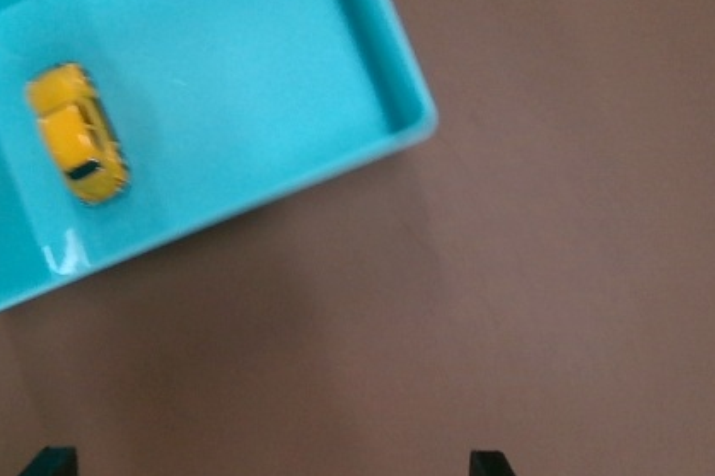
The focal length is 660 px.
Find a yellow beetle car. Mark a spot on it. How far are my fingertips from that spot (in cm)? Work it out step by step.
Where the fingertips would meet: pixel (276, 463), depth: about 16.4 cm
Yellow beetle car: pixel (75, 128), depth: about 47.6 cm
Ahead = object depth - fingertip depth = 47.6 - 16.4 = 31.2 cm
Right of the fingertips: about -16.4 cm
Down from the fingertips: about -12.4 cm
Distance = sqrt(ahead^2 + right^2 + down^2) = sqrt(31.2^2 + (-16.4)^2 + (-12.4)^2) = 37.4 cm
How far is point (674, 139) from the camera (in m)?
0.476
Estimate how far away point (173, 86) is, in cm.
51.0
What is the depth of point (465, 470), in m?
0.492
